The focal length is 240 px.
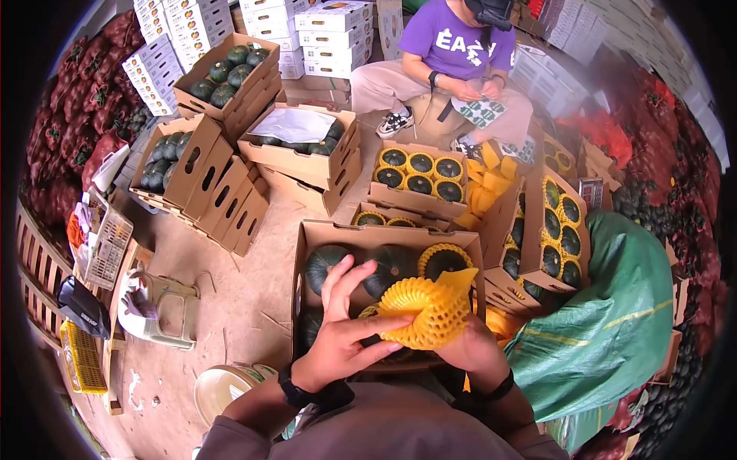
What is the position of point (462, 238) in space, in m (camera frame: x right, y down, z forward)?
(0.171, 0.025, 0.446)

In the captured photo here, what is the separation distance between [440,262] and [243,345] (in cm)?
73.8

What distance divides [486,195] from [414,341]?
77.8 cm

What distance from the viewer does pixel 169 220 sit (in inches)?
31.29

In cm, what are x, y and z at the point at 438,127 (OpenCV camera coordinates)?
(30.1, -47.6, 105.0)

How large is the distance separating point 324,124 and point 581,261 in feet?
3.071

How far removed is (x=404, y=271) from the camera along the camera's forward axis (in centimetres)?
43.7

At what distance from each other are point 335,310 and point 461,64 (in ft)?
2.974

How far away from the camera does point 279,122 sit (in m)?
0.706

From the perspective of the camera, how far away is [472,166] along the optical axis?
916mm

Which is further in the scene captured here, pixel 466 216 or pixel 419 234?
pixel 466 216

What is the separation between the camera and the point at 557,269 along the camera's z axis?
0.471 metres

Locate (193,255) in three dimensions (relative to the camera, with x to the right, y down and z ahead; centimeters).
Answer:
(-78.9, 12.6, 79.1)

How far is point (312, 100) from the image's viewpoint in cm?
119.3

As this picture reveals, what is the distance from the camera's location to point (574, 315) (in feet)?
1.319

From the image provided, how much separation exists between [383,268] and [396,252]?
4.4 centimetres

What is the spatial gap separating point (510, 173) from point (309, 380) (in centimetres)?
105.5

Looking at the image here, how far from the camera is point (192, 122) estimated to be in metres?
0.473

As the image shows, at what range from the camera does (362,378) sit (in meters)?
0.365

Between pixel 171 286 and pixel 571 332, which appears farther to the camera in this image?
pixel 171 286

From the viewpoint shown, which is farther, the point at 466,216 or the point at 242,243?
the point at 466,216
